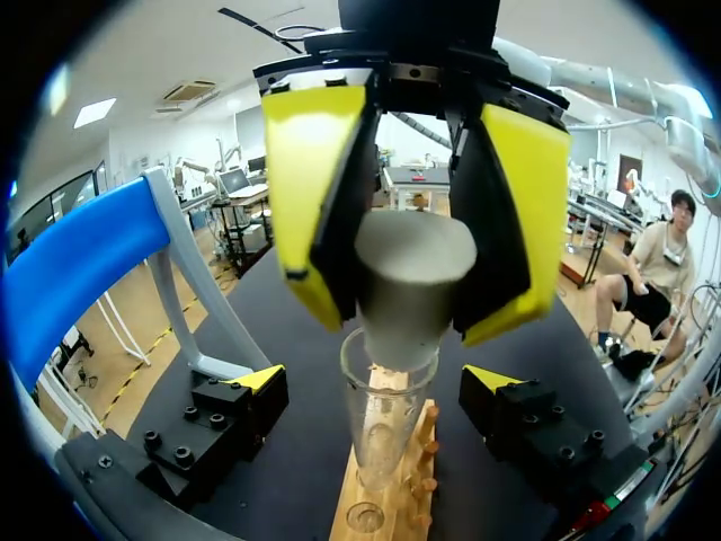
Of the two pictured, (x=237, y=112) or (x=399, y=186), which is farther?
(x=237, y=112)

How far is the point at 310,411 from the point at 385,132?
5.153 meters

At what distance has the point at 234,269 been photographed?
86.16 inches

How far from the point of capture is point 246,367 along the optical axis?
271 mm

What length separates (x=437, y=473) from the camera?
16.7 cm

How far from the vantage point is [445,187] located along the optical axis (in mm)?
1553

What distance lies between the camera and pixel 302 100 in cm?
7.0

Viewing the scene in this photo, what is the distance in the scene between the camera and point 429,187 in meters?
1.557

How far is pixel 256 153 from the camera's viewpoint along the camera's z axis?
477.7 cm

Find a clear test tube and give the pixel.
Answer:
(386, 423)

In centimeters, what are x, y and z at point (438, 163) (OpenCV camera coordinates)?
(136.0, -239.7, 432.2)

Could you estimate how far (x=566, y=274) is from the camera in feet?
5.959

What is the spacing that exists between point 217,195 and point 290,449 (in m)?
2.906

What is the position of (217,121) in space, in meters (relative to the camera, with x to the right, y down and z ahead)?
(-3.679, -3.839, 3.845)

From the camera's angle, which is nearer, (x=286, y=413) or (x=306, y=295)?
(x=306, y=295)

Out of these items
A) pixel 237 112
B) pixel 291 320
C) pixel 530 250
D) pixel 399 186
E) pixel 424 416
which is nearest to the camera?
pixel 530 250

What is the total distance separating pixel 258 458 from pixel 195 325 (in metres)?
1.791

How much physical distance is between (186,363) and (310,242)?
373 mm

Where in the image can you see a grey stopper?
(411,289)
